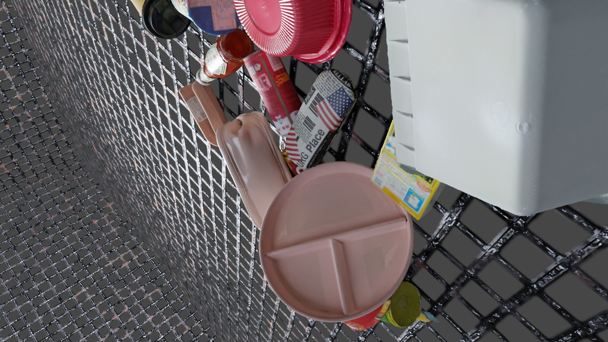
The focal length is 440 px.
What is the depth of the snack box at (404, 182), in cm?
53.9
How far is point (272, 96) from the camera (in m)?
0.647
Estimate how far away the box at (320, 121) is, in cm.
62.0
